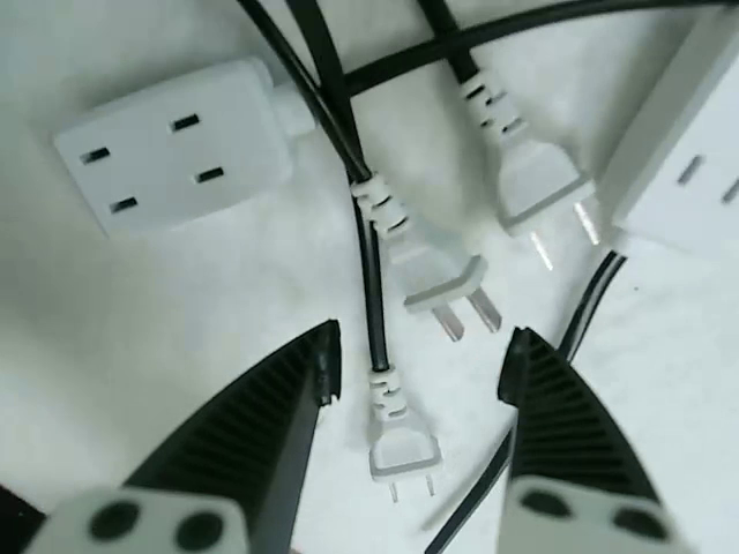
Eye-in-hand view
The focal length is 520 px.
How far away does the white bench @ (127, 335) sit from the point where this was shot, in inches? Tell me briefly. The distance between the lens and the white bench @ (127, 335) is 6.6 inches.
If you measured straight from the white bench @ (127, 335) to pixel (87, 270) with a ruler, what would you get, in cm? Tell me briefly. The actual distance between the white bench @ (127, 335) and pixel (87, 270) is close to 2.4 centimetres.
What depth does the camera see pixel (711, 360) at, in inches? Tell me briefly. From the lens, pixel (711, 360) is about 6.9 inches away.
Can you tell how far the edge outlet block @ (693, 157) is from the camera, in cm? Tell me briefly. The depth of the edge outlet block @ (693, 157) is 12.2 centimetres.
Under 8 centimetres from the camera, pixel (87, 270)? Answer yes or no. No
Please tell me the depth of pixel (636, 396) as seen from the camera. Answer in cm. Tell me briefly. Pixel (636, 396) appears at a camera distance of 18.2 centimetres.
